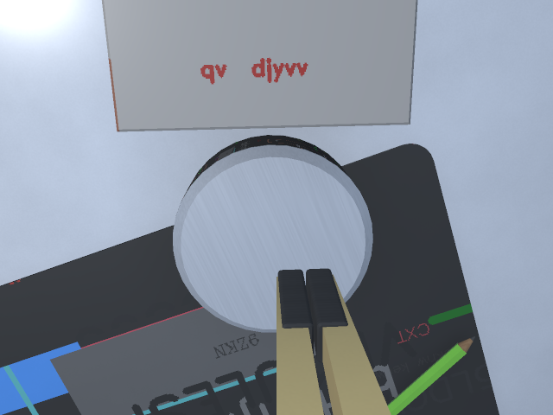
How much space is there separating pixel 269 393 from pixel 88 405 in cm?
9.8

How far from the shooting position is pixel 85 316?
248 millimetres

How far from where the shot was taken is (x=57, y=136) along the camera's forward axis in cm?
22.3

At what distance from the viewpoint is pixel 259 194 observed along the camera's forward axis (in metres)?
0.196

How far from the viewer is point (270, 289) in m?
0.209

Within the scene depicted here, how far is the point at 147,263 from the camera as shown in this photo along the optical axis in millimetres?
241

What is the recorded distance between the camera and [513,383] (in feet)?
0.891

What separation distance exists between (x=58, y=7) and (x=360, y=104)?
0.468 feet

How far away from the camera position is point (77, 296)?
0.804ft

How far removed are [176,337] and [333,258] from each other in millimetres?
101

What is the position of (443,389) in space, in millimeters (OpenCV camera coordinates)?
(92, 100, 269)

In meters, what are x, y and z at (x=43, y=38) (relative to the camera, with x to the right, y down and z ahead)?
(-0.100, -0.073, 0.210)

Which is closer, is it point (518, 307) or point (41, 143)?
point (41, 143)

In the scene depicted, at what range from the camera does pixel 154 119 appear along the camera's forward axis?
0.482 ft

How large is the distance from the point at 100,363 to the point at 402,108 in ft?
0.667

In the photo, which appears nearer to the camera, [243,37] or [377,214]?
[243,37]

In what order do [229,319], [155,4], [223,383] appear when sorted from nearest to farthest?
1. [155,4]
2. [229,319]
3. [223,383]
